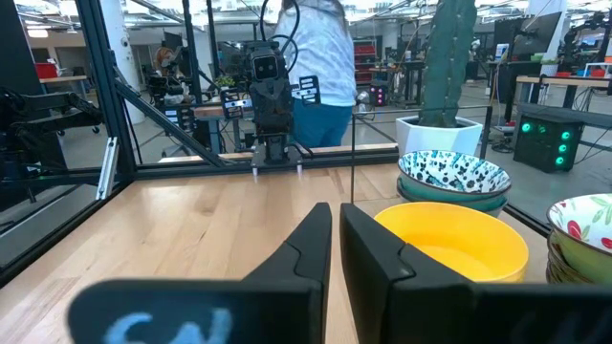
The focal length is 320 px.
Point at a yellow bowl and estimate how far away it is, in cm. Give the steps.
Position in the image: (462, 237)
Opposite edges: (401, 204), (524, 271)
Apparent size = sqrt((524 - 401)**2 + (271 - 204)**2) = 140 px
True size ~ 12.2 cm
Distance = focal length * true size / apparent size = 320 * 12.2 / 140 = 27.9 cm
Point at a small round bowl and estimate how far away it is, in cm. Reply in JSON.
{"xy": [579, 215], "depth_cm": 24.0}
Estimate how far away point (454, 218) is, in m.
0.311
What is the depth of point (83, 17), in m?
0.713
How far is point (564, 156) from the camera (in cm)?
273.3
